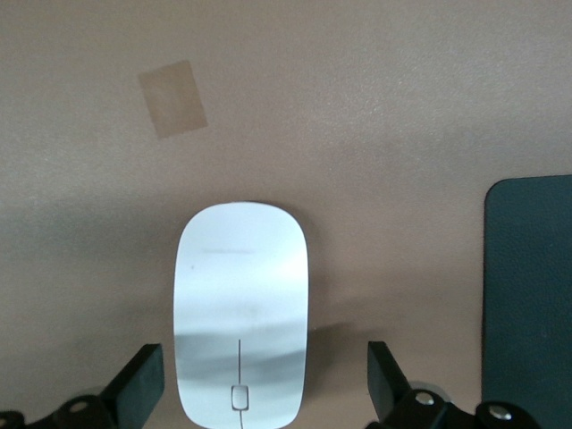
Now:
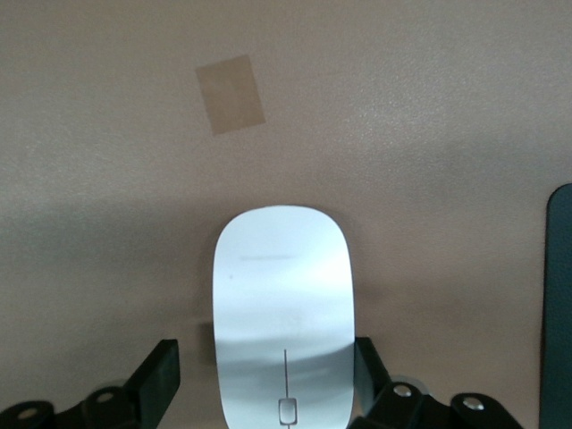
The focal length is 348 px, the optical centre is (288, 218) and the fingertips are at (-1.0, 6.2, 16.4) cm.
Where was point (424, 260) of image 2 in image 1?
[368, 255]
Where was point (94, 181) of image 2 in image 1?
[44, 185]
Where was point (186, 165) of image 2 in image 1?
[133, 169]
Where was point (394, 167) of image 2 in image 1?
[335, 166]
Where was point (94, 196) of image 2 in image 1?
[45, 199]
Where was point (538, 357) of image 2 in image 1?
[479, 345]
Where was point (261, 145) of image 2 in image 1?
[204, 147]
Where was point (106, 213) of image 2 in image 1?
[58, 216]
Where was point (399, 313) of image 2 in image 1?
[347, 305]
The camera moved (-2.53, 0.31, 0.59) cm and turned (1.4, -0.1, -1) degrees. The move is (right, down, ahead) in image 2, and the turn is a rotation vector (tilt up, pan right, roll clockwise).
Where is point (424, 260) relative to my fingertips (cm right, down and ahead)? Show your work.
Same point in image 1: (368, 255)
Lens distortion: small
Corrected for the turn = (368, 255) rotated by (-1.4, 0.1, 1) degrees = (368, 265)
Shift in x = 368 - 424 = -56 px
Pixels from centre = 368 - 288 = 80 px
Depth = (focal length * move right - pixels from centre * move ahead) / shift = (348 * (-2.53) - 80 * 0.59) / (-56) = (-880.44 - 47.2) / (-56) = -927.64 / (-56) = 16.6 cm
Right of the camera = (x - centre x) * depth / focal length = (424 - 288) * 16.6 / 348 = 6.5 cm
Down from the camera = (y - centre y) * depth / focal length = (260 - 218) * 16.6 / 348 = 2.0 cm
Offset = (right, down, depth) - fingertips = (6.5, 2.0, 16.6) - (-1.0, 6.2, 16.4) = (7.5, -4.2, 0.2) cm
Between the fingers? no
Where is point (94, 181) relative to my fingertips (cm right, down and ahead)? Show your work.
Same point in image 1: (44, 185)
Lens distortion: small
Corrected for the turn = (44, 185) rotated by (-1.4, 0.1, 1) degrees = (46, 189)
Shift in x = 46 - 94 = -48 px
Pixels from centre = 46 - 288 = -242 px
Depth = (focal length * move right - pixels from centre * move ahead) / shift = (348 * (-2.53) - (-242) * 0.59) / (-48) = (-880.44 - (-142.78)) / (-48) = -737.66 / (-48) = 15.4 cm
Right of the camera = (x - centre x) * depth / focal length = (94 - 288) * 15.4 / 348 = -8.6 cm
Down from the camera = (y - centre y) * depth / focal length = (181 - 218) * 15.4 / 348 = -1.6 cm
Offset = (right, down, depth) - fingertips = (-8.6, -1.6, 15.4) - (-1.0, 6.2, 16.4) = (-7.6, -7.8, -1.0) cm
Between the fingers? no
